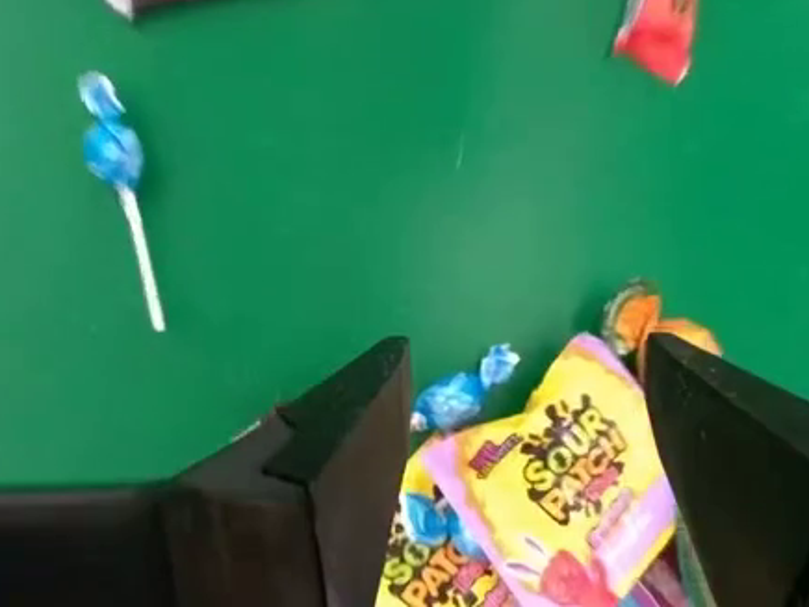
Input: Is the yellow Sour Patch packet at (550, 477) on the left or right of the gripper as seen in the photo? Return JSON.
Output: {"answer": "right"}
Input: Is the small blue-wrapped sweet at (451, 401) on the left or right of the gripper as seen in the photo? Return JSON.
Output: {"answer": "left"}
Input: Is the blue lollipop at (112, 151) on the left or right of the gripper as seen in the photo? Return JSON.
Output: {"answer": "left"}
Input: Tell me the distance between the camera and the small blue-wrapped sweet at (451, 401). I need it in inches. Return JSON.
Output: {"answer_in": 8.5}
Input: How far away along the pointing direction is the yellow Sour Patch packet at (550, 477) from the gripper fingertips? I need it in inches. Return JSON.
Output: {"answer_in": 2.7}
